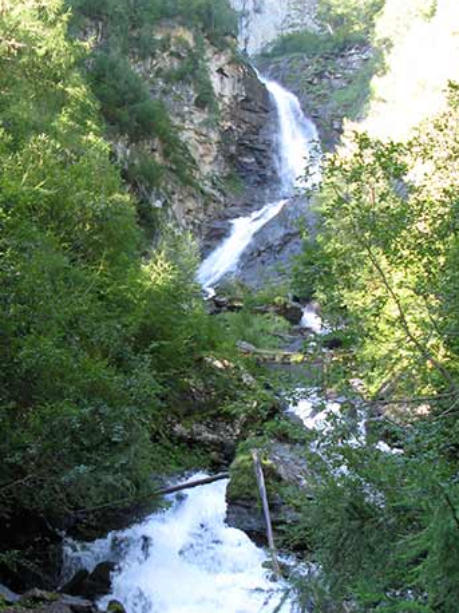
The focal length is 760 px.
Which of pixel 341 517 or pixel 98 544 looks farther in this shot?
pixel 98 544

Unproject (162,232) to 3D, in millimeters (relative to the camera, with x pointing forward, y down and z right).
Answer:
(27397, -2636, -2402)

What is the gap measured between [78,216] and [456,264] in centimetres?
1144

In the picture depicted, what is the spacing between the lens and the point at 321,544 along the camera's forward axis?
6.02 metres

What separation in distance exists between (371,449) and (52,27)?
19366 millimetres

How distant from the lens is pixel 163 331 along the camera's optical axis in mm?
17662

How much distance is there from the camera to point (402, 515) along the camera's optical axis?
226 inches

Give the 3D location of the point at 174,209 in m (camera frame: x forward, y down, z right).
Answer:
(38.85, -4.87, -2.79)

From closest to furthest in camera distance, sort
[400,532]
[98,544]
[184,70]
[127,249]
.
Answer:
[400,532]
[98,544]
[127,249]
[184,70]

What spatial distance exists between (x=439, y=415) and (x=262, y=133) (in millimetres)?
47596

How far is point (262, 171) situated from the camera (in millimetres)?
48831

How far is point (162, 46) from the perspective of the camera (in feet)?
153

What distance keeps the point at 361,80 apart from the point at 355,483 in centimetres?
5431

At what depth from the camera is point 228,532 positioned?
1329cm

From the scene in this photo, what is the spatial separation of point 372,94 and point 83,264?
30990mm

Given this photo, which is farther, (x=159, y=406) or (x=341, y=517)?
(x=159, y=406)

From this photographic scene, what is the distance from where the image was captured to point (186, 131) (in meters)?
45.8

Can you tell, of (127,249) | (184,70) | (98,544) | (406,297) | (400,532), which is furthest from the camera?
(184,70)

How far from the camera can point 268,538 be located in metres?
12.5

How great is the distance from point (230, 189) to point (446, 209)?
36627mm

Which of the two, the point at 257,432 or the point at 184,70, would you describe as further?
the point at 184,70

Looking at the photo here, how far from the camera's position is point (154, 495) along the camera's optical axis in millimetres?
13345

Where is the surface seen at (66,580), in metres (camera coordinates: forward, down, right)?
(11.30, 4.18, -2.49)
